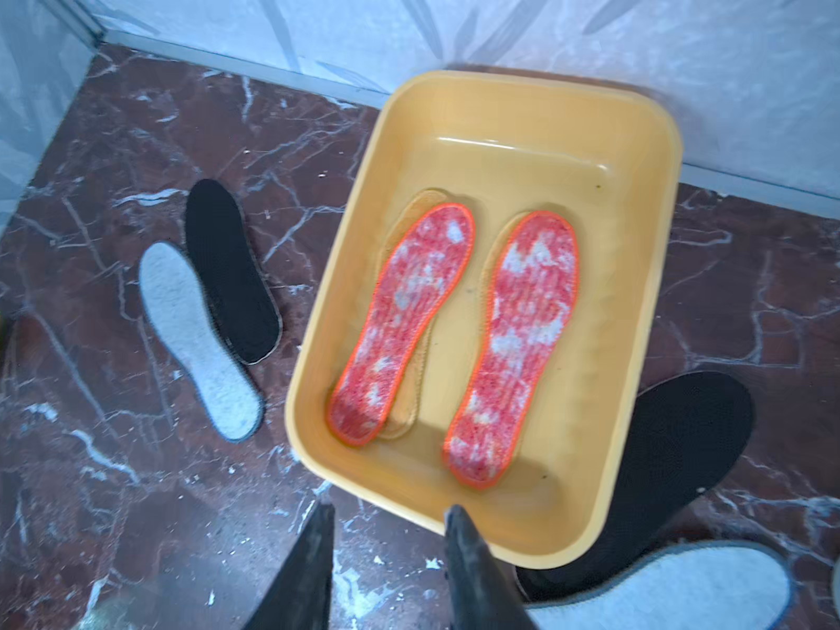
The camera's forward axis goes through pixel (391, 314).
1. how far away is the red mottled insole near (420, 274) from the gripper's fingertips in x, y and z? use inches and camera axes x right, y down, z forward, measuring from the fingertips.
1.3, -3.5, 9.9
